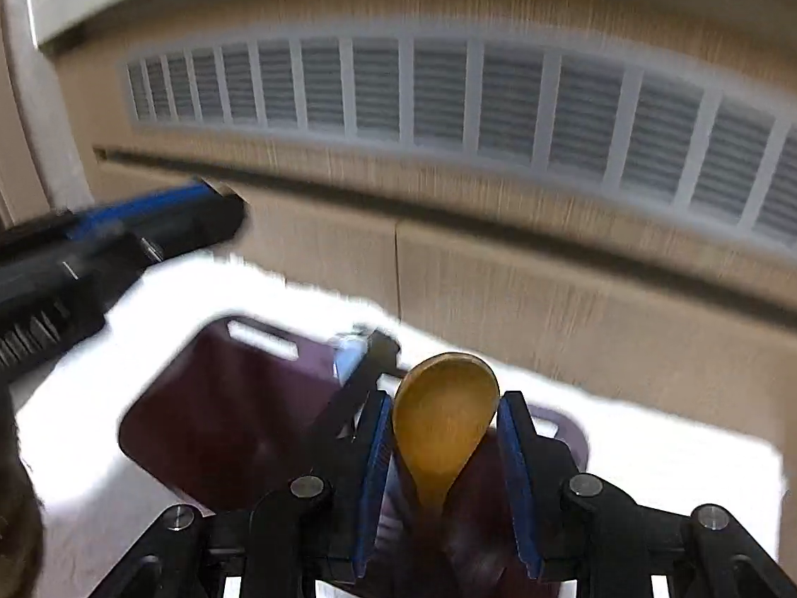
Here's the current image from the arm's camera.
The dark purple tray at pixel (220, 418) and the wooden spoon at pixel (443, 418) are 14.6 centimetres apart.
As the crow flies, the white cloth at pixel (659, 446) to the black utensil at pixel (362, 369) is 21.4 centimetres.
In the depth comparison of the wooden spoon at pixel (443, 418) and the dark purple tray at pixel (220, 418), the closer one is the wooden spoon.
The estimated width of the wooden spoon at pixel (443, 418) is 2.8 centimetres.
